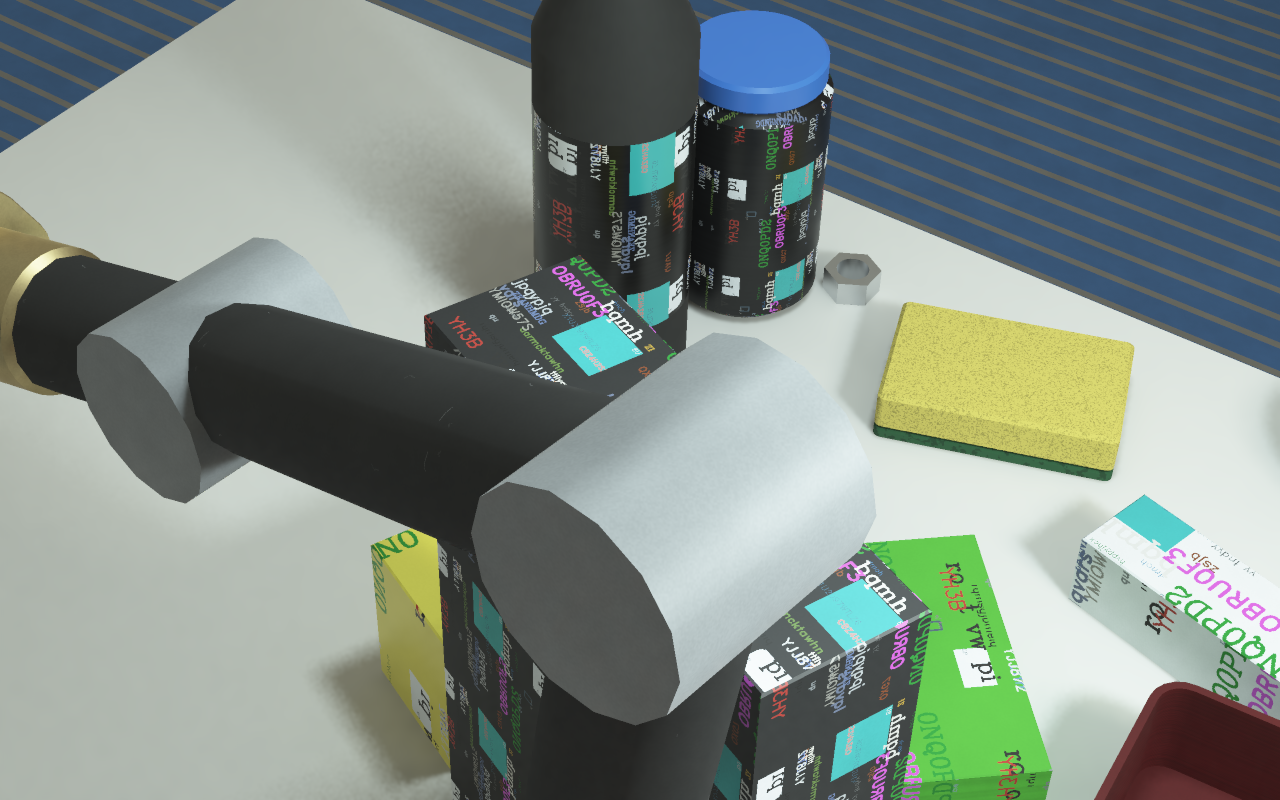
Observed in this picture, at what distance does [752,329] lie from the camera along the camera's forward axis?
111.4 centimetres

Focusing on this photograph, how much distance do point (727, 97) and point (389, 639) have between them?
305mm

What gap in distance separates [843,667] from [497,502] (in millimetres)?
184

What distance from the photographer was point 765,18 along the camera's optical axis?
1.068 meters

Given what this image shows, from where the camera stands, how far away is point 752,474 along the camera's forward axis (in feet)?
1.475

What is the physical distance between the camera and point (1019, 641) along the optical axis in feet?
3.161

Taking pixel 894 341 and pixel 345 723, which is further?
pixel 894 341

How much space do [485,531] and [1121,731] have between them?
0.532m

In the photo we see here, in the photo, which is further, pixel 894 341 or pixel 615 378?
pixel 894 341

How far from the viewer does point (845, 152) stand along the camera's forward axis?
7.674 ft

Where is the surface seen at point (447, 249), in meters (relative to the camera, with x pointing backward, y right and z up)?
(-1.156, -0.102, 0.079)

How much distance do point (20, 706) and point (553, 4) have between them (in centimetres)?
37.7

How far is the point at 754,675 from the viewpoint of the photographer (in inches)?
23.53

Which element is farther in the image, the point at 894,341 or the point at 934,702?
the point at 894,341

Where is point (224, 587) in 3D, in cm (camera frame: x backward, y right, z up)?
(-97.7, -18.5, -8.4)

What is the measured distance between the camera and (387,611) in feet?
2.961

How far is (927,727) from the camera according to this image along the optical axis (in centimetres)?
83.3
